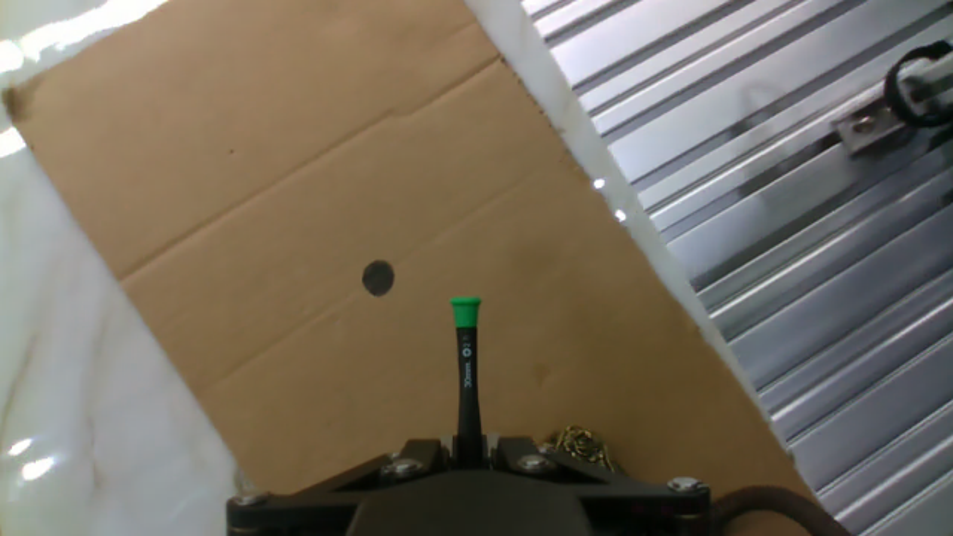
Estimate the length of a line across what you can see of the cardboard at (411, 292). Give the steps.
Physical span ≈ 28.8 cm
Endpoints: (220, 431), (581, 171)
Span in the image = sqrt((581 - 220)^2 + (431 - 171)^2) = 445 px
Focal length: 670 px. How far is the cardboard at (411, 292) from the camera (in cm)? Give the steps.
Distance = focal length * physical span / span in the image = 670 * 28.8 / 445 = 43.4 cm
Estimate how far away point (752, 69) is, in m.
0.490
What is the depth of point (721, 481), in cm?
44.4
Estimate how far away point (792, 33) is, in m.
0.496
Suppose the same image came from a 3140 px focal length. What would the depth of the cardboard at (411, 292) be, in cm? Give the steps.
Distance = focal length * physical span / span in the image = 3140 * 28.8 / 445 = 203.2 cm
